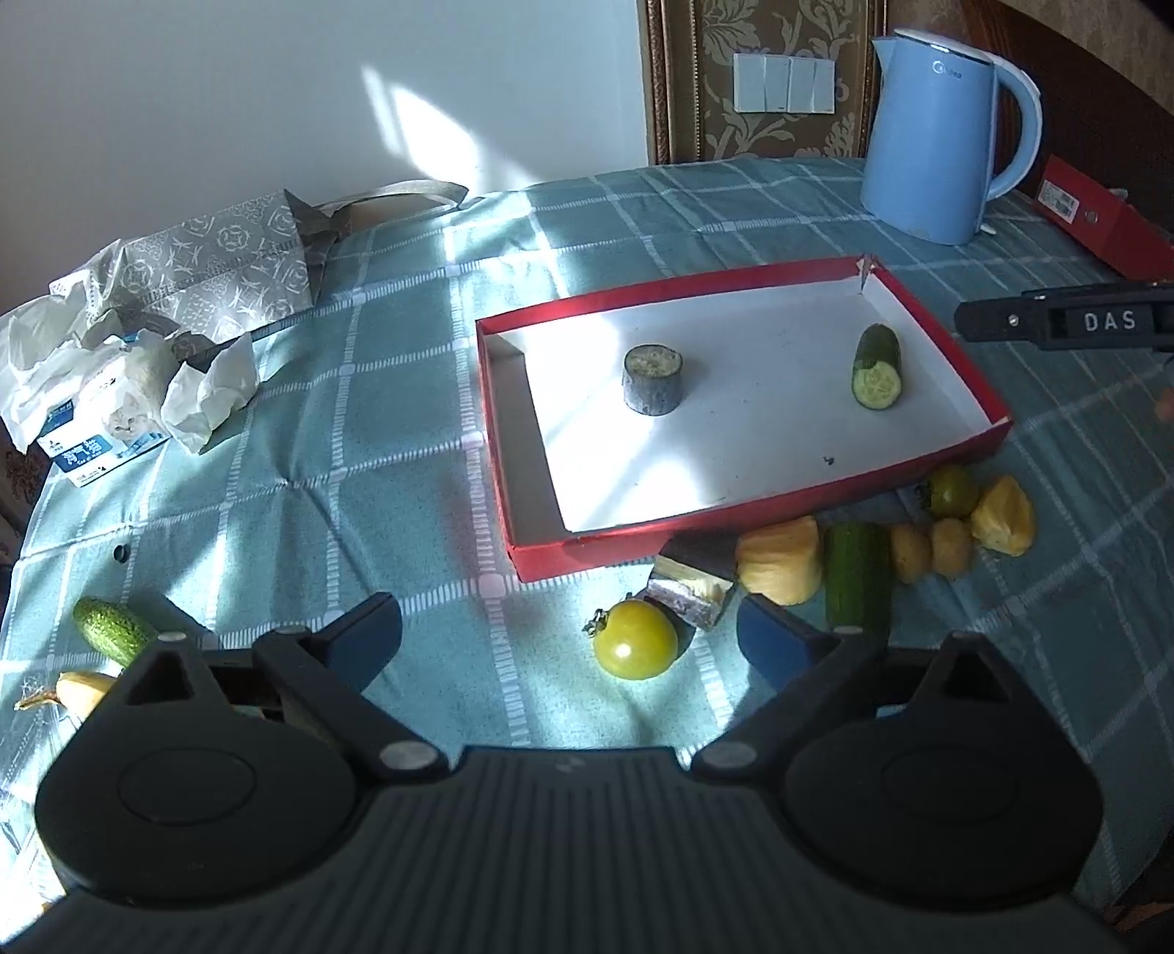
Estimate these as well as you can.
1. what is distance of the dark stub to the camera
[inches] Round it.
12in
2. Would a 2in slot accommodate the dark stub widthwise? (yes/no)
yes
3. Compute the depth of the red box in camera coordinates. [inches] Round it.
15in
